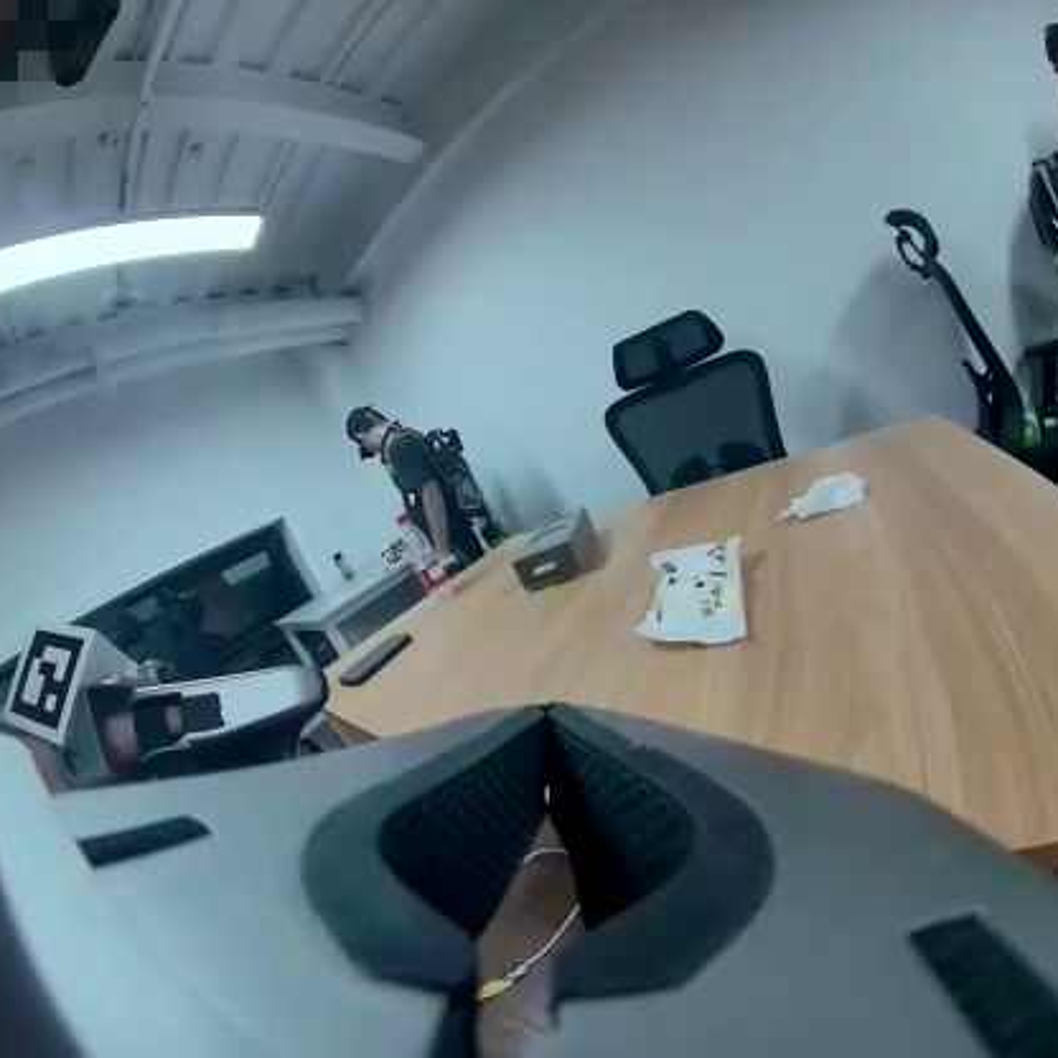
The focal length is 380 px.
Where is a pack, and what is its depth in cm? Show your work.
Position in the image: (698, 591)
Edge pixels: (654, 598), (740, 590)
Span in the image = √((740 - 654)² + (598 - 590)²) = 86 px
Real span ≈ 9.1 cm
Distance = focal length × real span / span in the image = 380 × 9.1 / 86 = 40.2 cm
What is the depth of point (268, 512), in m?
2.40
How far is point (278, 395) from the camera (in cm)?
249.9
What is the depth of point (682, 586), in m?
0.40
